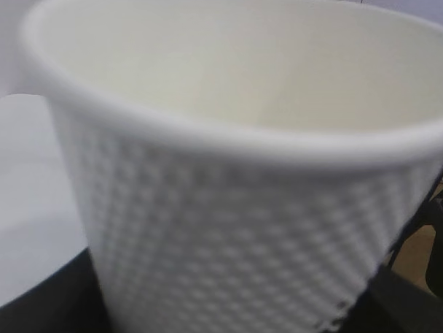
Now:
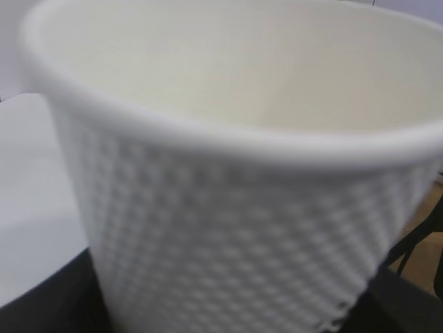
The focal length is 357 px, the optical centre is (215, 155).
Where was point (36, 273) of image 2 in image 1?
[26, 275]
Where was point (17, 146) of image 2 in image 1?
[5, 148]
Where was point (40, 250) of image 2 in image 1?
[30, 252]
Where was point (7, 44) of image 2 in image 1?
out of view
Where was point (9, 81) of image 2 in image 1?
out of view
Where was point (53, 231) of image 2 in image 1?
[43, 233]
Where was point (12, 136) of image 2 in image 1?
[0, 138]
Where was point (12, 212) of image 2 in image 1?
[1, 214]
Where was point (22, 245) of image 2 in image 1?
[12, 247]
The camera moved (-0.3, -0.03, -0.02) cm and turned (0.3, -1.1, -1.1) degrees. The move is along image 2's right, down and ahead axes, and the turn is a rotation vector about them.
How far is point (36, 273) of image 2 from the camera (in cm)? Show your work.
Match in image 1: (26, 275)
Lens distortion: small
With the camera's turn undone = (26, 275) rotated by (-0.3, 1.1, 1.1) degrees = (32, 272)
Parallax in x = 32 − 36 = -4 px, too small to triangulate
Estimated depth ≈ 31.3 cm
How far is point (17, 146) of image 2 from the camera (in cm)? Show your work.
Match in image 1: (5, 148)
Lens distortion: small
With the camera's turn undone = (5, 148) rotated by (-0.3, 1.1, 1.1) degrees = (14, 146)
Parallax in x = 14 − 17 = -3 px, too small to triangulate
Estimated depth ≈ 50.3 cm
